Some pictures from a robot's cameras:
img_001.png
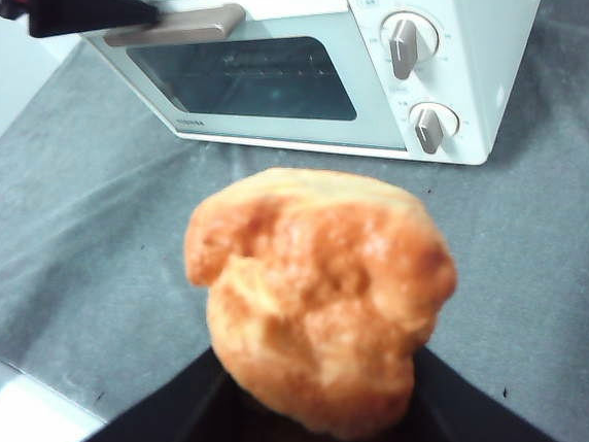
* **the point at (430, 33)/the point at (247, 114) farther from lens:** The point at (247, 114).
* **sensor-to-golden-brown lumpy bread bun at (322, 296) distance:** 0.08 m.
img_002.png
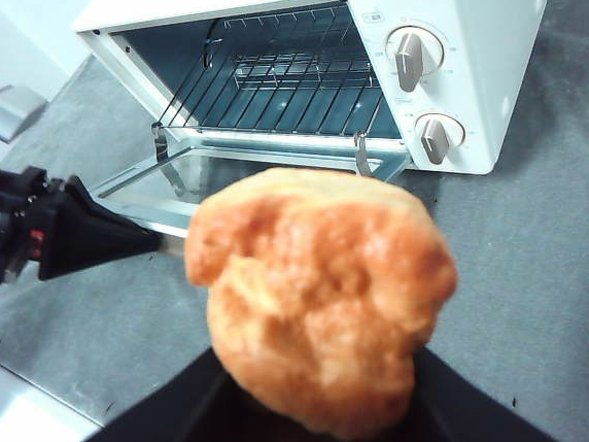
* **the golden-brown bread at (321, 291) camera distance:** 0.08 m.
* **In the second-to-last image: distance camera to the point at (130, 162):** 0.63 m.
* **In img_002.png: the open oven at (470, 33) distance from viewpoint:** 0.27 m.
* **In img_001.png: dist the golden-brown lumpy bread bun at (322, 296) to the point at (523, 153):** 0.36 m.
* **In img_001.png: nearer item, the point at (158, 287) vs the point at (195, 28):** The point at (195, 28).
